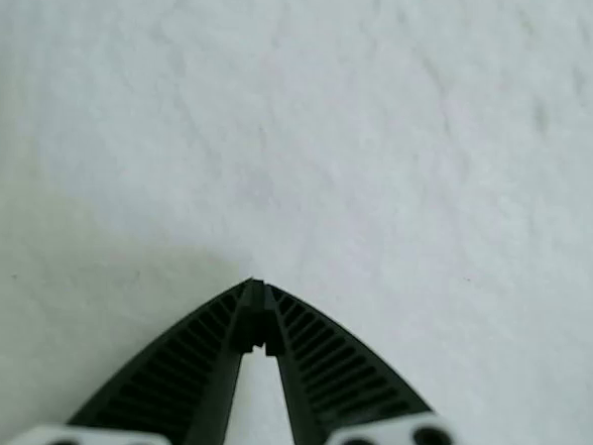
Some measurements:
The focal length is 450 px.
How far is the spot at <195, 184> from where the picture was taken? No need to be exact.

approximately 13 cm

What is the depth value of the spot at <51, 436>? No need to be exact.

approximately 7 cm

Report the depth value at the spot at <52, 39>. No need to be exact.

approximately 14 cm

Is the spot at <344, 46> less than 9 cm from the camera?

no

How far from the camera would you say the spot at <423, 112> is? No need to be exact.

approximately 14 cm

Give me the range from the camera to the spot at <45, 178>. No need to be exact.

approximately 13 cm

